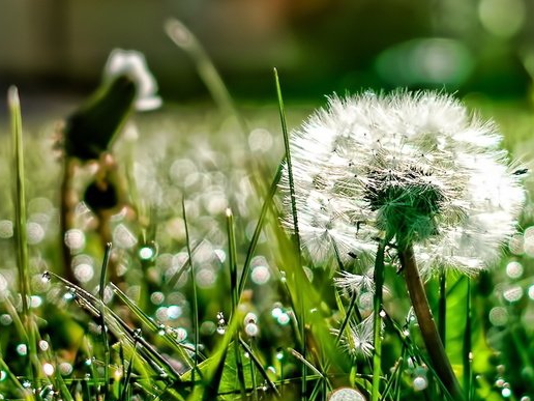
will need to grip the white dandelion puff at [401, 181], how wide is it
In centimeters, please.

around 4.4 centimeters

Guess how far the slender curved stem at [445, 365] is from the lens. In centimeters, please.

around 28.1 centimeters

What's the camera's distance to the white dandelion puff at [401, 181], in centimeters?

around 27.9 centimeters

